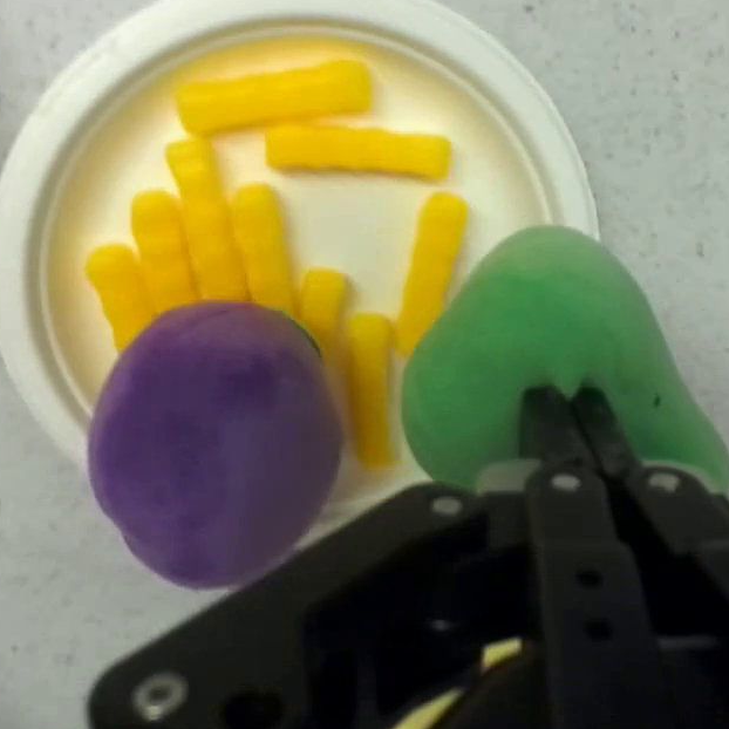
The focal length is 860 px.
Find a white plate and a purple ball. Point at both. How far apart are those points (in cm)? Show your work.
White plate: at (267, 20), depth ≈ 22.1 cm
Purple ball: at (215, 434), depth ≈ 20.7 cm
Offset across the image ≈ 10.5 cm
Depth offset = 22.1 − 20.7 = 1.4 cm
Distance = √(offset across the image² + depth offset²) = √(10.5² + 1.4²) = 10.6 cm
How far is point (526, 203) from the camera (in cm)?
26.1
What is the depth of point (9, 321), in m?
0.24
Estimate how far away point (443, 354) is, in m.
0.18
